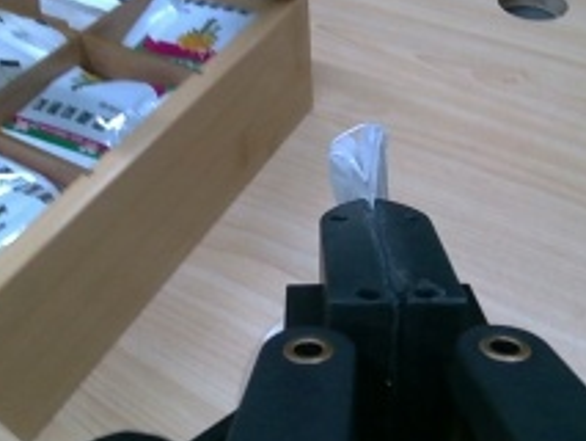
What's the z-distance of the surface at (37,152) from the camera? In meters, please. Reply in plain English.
The distance between the lens and the surface at (37,152) is 0.239 meters.
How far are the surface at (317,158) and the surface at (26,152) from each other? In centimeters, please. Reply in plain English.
The estimated distance from the surface at (26,152) to the surface at (317,158) is 14.9 centimeters.
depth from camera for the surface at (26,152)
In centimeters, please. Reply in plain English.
The distance between the lens and the surface at (26,152) is 24.1 centimeters.
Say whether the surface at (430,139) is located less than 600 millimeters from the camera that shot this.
yes
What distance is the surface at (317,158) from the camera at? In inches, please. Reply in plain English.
The estimated depth of the surface at (317,158) from the camera is 13.0 inches.
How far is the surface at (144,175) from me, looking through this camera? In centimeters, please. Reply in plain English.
The camera is separated from the surface at (144,175) by 23.7 centimeters.
